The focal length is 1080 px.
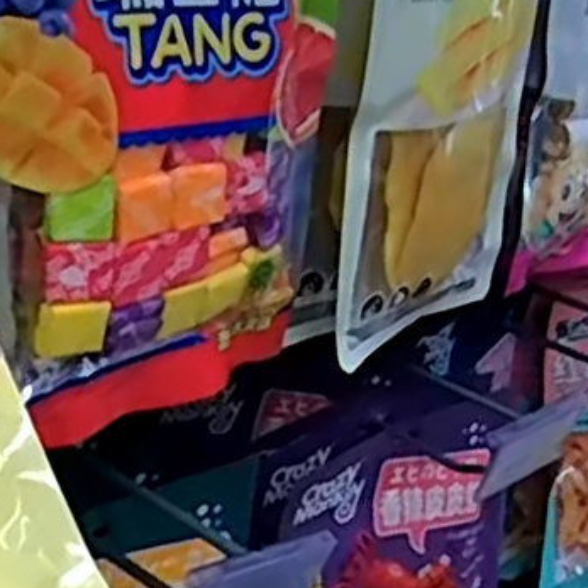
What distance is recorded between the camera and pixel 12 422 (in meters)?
0.284

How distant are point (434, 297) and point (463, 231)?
4.2 centimetres

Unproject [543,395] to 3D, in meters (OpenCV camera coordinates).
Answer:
(0.200, 0.081, 0.851)

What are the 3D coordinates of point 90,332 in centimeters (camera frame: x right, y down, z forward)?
(-7.1, 1.4, 38.7)

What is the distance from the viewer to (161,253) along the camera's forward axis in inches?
15.48

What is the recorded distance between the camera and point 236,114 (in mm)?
399

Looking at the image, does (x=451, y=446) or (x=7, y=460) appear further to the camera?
(x=451, y=446)

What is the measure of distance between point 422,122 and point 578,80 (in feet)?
0.580

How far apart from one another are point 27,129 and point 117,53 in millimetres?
37

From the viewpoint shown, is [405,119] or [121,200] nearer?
[121,200]

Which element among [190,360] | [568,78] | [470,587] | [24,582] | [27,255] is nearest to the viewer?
[24,582]

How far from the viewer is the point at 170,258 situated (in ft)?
1.303

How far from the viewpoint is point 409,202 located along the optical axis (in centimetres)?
50.1

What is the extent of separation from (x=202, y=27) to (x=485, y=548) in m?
0.454

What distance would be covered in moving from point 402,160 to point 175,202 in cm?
13.7

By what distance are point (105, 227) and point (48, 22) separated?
0.069 meters

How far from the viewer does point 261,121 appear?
420 mm

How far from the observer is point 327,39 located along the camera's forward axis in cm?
43.1

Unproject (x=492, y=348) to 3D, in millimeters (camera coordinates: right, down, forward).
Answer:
(153, 42, 824)

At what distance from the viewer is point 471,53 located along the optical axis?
0.496m

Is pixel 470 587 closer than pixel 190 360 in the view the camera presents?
No

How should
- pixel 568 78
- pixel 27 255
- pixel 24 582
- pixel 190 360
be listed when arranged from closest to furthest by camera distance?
pixel 24 582 < pixel 27 255 < pixel 190 360 < pixel 568 78

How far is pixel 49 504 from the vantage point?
283 mm
